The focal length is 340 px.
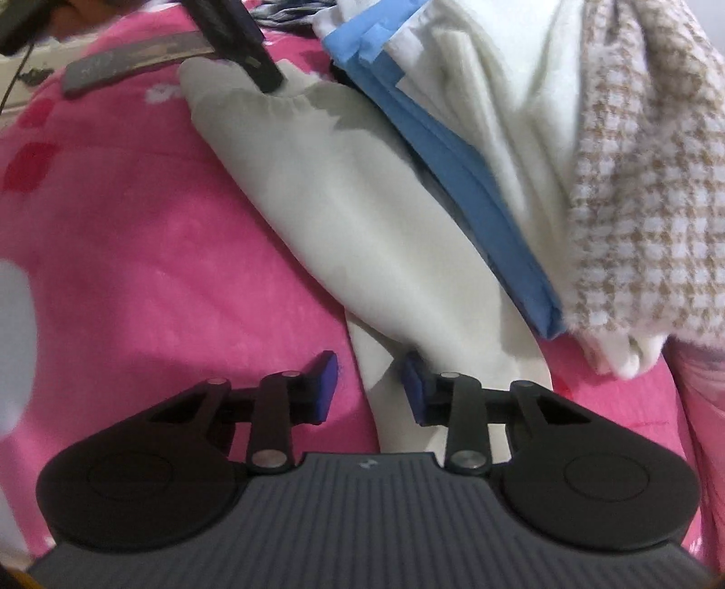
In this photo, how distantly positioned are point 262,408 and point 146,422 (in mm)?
30

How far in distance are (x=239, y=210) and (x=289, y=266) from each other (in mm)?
42

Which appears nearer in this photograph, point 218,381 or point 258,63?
point 218,381

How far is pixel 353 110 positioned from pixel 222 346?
165 mm

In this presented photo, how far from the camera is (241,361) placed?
0.438 feet

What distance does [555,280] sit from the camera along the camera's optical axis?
0.532 feet

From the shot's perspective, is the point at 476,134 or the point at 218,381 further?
the point at 476,134

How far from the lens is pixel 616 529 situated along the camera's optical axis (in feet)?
0.108

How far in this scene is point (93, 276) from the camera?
4.81 inches

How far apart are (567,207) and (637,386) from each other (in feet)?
0.508

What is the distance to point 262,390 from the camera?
0.286 ft

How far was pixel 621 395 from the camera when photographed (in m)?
0.175

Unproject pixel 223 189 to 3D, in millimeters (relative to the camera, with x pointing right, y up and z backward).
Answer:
(-80, 56, -167)

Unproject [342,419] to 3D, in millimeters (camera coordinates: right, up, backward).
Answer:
(-12, -54, -138)

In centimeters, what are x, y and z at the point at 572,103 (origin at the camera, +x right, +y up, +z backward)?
(8.8, 8.2, -11.0)

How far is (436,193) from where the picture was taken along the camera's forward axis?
0.636ft

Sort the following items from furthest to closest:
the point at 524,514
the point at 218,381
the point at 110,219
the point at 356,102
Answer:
the point at 356,102
the point at 110,219
the point at 218,381
the point at 524,514

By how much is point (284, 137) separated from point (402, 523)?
184mm

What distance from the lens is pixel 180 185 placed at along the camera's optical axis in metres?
0.160

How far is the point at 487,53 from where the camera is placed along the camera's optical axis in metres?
0.122

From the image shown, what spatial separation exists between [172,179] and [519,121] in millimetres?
182

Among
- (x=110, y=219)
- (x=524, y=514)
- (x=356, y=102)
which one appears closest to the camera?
(x=524, y=514)
